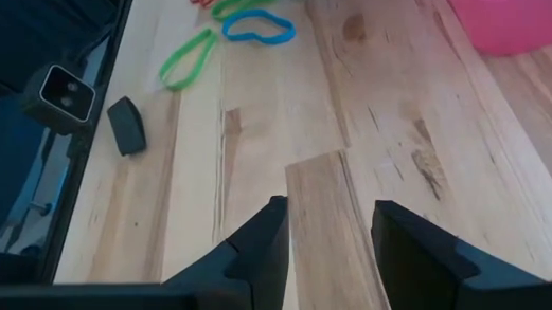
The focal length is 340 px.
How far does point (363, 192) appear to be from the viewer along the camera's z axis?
0.614 feet

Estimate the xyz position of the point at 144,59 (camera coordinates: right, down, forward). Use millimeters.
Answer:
(-133, -97, 359)

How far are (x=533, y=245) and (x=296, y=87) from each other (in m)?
0.170

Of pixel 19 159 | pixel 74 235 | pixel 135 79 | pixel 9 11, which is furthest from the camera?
pixel 9 11

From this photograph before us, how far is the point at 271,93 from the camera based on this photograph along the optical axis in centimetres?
25.6

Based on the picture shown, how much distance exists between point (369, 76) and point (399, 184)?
0.082 m

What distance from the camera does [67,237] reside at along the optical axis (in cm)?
27.2

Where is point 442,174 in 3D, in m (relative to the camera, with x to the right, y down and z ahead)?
(0.086, 0.010, 0.173)

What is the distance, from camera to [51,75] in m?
0.305

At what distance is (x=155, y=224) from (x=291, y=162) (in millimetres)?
104

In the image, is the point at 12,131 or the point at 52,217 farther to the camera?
the point at 12,131

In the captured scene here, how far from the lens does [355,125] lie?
0.211 m

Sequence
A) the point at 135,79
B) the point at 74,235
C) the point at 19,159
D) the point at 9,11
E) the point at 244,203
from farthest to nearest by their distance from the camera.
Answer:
1. the point at 9,11
2. the point at 19,159
3. the point at 135,79
4. the point at 74,235
5. the point at 244,203

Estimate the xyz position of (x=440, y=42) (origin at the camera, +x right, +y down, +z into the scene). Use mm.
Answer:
(107, -73, 215)

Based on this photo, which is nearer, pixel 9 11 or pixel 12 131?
pixel 12 131

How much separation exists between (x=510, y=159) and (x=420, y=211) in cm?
5.1

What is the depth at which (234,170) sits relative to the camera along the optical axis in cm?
23.5

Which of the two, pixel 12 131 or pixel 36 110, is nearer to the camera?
pixel 36 110

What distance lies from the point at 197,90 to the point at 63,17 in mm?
2467

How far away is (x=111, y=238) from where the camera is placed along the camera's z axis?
0.251m

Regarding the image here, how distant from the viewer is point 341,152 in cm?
20.6

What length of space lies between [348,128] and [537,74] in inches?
4.25

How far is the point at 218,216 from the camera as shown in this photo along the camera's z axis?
0.221 meters
